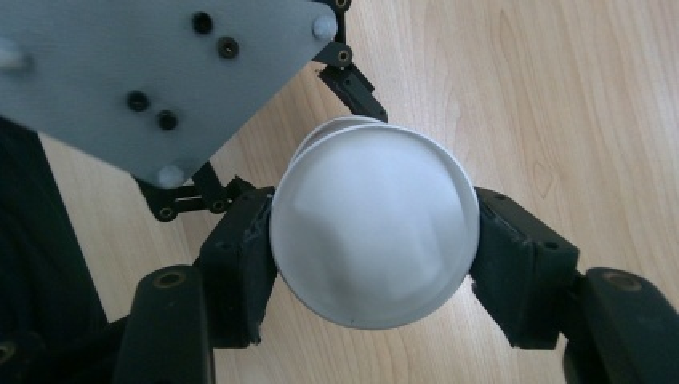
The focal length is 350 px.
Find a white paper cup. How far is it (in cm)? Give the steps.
Location: (373, 228)
Edges: (328, 319), (420, 134)
Apparent size = sqrt((420 - 328)^2 + (319 - 134)^2) = 207 px
True size: about 5.2 cm
Depth = focal length * true size / apparent size = 350 * 5.2 / 207 = 8.8 cm
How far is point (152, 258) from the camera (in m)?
0.29
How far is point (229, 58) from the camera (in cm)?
7.5
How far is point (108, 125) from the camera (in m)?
0.07
